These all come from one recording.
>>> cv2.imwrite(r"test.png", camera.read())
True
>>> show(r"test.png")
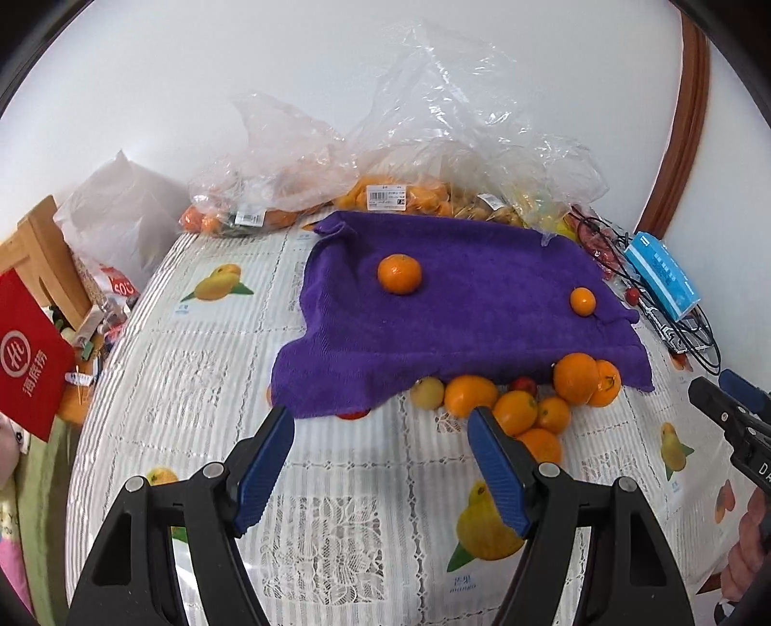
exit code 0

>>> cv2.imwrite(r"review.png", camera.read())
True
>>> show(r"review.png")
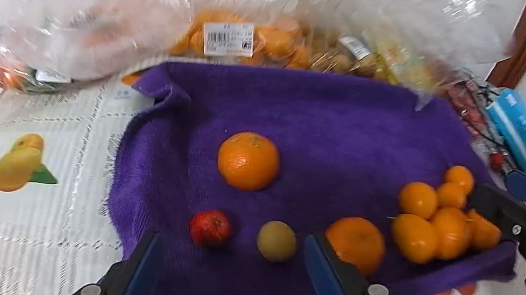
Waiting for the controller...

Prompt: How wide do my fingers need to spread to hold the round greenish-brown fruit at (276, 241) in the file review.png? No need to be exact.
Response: Approximately 1 inch

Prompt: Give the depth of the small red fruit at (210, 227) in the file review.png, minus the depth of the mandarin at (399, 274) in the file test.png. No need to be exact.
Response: -4 inches

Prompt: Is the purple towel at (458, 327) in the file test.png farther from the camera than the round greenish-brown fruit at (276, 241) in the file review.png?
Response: Yes

